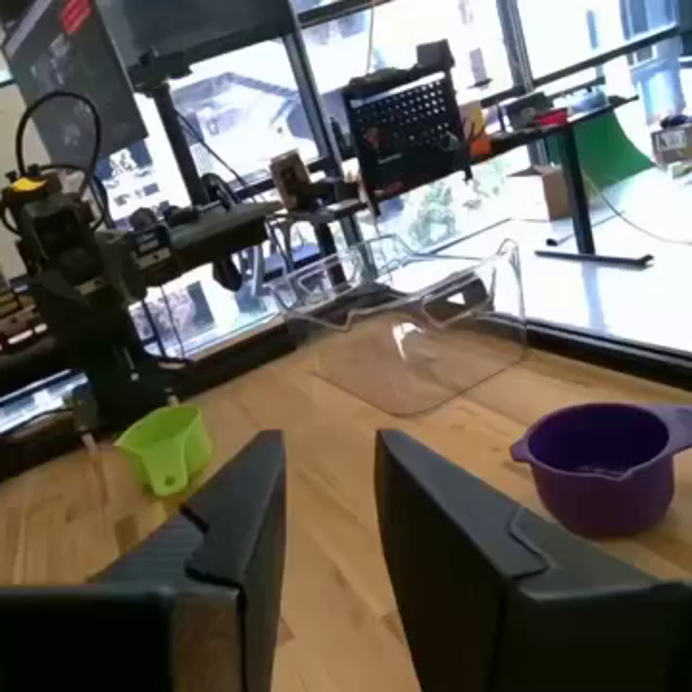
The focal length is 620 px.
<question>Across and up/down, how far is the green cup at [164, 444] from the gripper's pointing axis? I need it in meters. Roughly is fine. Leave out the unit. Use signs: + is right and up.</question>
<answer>-0.11, -0.21</answer>
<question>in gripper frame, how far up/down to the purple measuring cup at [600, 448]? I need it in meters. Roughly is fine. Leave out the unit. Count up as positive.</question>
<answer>-0.13</answer>
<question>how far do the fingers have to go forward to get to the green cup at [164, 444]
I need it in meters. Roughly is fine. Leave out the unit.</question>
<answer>0.38</answer>
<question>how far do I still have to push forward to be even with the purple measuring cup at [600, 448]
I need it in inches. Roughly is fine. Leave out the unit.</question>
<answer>9</answer>
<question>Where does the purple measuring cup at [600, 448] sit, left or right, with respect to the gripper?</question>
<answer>right</answer>
